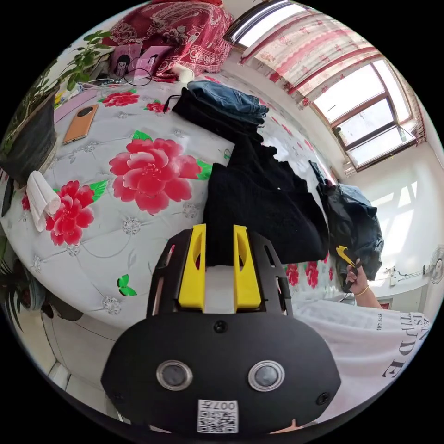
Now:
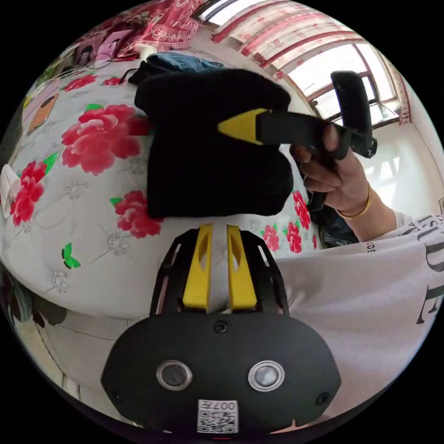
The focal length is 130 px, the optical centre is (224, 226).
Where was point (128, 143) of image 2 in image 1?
[181, 185]
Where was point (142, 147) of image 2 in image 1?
[194, 191]
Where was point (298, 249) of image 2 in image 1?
[315, 282]
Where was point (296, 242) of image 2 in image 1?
[314, 275]
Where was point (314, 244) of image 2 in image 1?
[330, 276]
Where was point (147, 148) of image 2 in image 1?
[199, 193]
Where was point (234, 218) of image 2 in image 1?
hidden
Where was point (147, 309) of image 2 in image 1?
hidden
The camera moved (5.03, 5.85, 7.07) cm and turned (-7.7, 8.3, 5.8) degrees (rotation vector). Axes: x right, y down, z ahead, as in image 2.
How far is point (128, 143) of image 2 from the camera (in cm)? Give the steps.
Match in image 1: (181, 185)
Lens distortion: too large to triangulate
Depth ≈ 21.4 cm
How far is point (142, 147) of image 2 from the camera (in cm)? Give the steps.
Match in image 1: (194, 191)
Lens distortion: too large to triangulate
Depth ≈ 23.5 cm
